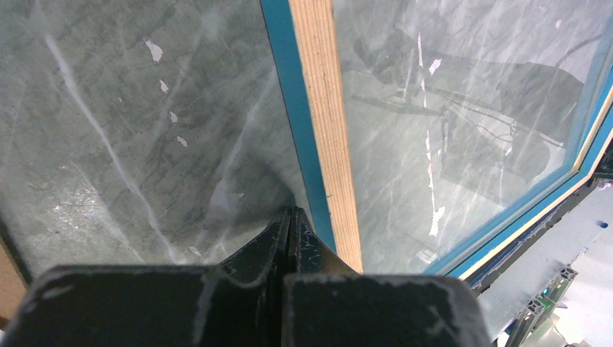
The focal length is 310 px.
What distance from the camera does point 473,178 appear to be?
0.793 ft

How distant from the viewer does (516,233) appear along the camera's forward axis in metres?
0.34

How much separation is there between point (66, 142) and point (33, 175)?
0.044 ft

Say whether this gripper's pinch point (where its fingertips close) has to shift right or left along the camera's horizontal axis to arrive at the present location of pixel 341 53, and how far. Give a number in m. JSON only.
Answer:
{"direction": "right", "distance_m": 0.020}

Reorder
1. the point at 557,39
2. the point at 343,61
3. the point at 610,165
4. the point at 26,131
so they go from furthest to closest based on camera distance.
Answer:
the point at 610,165
the point at 557,39
the point at 343,61
the point at 26,131

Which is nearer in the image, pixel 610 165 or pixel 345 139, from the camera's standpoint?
pixel 345 139

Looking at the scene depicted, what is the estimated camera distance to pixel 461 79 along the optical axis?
0.17m

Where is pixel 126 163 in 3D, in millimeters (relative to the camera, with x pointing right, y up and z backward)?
(-59, 4, -102)

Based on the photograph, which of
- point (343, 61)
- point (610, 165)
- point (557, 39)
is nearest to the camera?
point (343, 61)

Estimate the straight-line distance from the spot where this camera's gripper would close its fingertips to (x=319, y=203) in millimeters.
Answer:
14

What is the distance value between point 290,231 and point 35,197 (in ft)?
0.26

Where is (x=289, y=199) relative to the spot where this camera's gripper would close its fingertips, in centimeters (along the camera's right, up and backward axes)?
(-0.2, 0.6, 0.0)

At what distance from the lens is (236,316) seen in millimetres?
44

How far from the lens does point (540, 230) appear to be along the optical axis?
41.6 cm

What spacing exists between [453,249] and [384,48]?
0.751 feet

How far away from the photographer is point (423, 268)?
277 mm

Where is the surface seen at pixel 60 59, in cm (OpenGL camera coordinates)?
(-6.4, 3.0, -8.1)

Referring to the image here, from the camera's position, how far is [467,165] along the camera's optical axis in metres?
0.23

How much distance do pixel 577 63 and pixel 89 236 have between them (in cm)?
33.1

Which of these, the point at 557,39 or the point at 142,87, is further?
the point at 557,39

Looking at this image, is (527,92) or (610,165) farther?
(610,165)

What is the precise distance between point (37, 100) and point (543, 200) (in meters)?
0.45

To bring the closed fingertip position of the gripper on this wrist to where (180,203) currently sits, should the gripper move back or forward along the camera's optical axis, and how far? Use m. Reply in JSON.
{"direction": "back", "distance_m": 0.029}

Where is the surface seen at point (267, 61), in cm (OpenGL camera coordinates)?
(-1.3, 4.0, -11.0)

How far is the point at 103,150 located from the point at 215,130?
3.6 cm

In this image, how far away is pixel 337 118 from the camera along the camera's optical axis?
0.13 metres

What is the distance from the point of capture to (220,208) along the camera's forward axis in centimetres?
13.1
